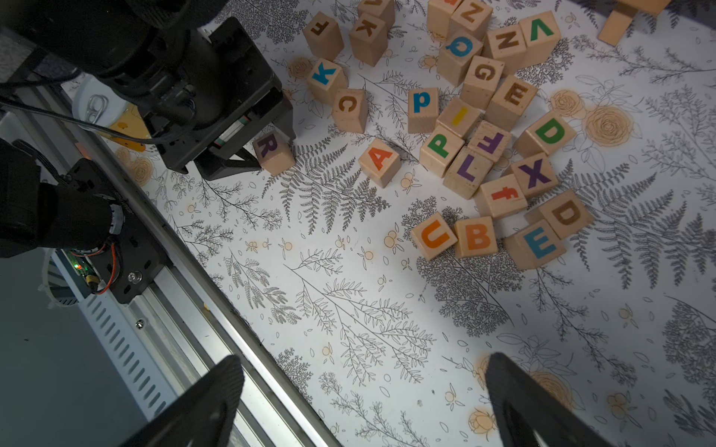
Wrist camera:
Operator: Keeping the gripper fixed, which way in the image must the plain-wood letter block at (433, 236) be moved to line up with it: left or right?
Robot: left
Operator: would the gripper's fingertips end up short of the plain-wood letter block at (433, 236) after going 30 cm forward? (Y/N)
Robot: N
Operator: In the frame, is the cube at (501, 200) right or left of the jaws?
Robot: right
